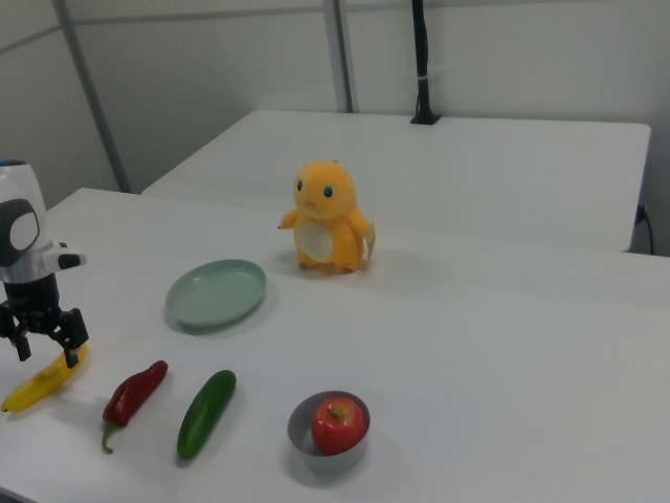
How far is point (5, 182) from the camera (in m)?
0.894
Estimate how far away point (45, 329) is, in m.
1.021
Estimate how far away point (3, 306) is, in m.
1.039
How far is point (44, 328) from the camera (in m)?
1.020
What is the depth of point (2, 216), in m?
0.853
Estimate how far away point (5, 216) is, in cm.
85.6
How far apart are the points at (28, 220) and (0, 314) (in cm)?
23.5
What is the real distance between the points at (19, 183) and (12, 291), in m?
0.178
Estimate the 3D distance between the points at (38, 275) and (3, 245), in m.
0.127
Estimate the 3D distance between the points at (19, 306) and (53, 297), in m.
0.051
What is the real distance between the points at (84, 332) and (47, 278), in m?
0.107
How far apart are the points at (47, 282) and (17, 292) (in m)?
0.045
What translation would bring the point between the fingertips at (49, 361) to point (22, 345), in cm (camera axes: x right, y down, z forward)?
-4.4, -2.7, -0.5
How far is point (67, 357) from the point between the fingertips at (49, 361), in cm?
5.2
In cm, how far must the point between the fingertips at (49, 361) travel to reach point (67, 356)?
5.4
